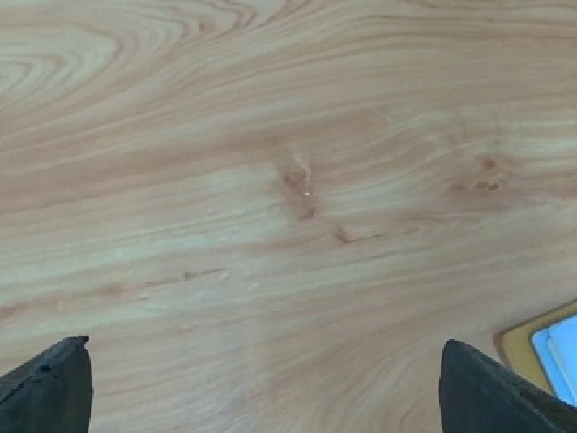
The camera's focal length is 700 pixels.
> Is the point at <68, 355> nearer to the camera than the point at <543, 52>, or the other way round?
the point at <68, 355>
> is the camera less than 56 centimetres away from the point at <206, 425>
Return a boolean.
true
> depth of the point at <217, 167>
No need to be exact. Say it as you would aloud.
thirty-five centimetres
